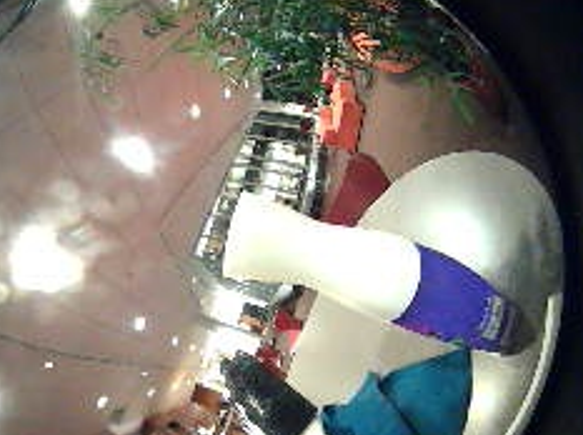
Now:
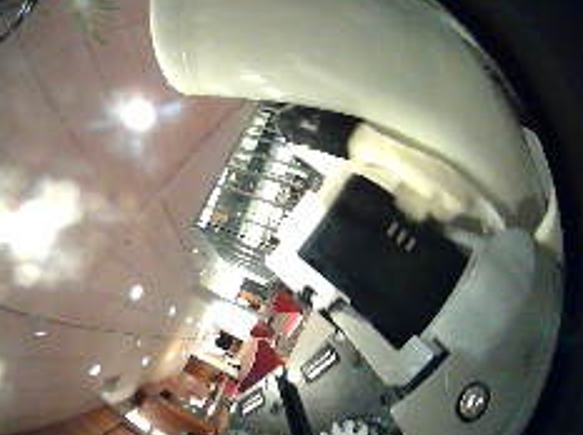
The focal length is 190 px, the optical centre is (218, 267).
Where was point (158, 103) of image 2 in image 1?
[152, 142]
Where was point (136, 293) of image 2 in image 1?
[138, 325]
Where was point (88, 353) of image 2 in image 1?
[94, 385]
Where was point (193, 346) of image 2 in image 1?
[199, 374]
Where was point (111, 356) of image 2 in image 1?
[116, 387]
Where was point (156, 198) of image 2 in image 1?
[155, 232]
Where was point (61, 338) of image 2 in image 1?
[66, 370]
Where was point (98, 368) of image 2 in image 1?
[105, 400]
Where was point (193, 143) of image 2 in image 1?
[186, 177]
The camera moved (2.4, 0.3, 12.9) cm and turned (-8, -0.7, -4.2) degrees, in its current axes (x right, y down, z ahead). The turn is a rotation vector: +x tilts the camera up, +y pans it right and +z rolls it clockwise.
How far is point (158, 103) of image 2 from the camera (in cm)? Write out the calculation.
In image 1: (152, 142)
Lens distortion: too large to triangulate
Estimated depth ≈ 214.1 cm
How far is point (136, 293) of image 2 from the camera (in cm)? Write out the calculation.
In image 1: (138, 325)
Lens distortion: small
With the camera's turn undone = (138, 325) rotated by (8, 0.7, 4.2) degrees = (140, 291)
Shift in x = 140 - 136 = 4 px, too small to triangulate
Estimated depth ≈ 355.7 cm
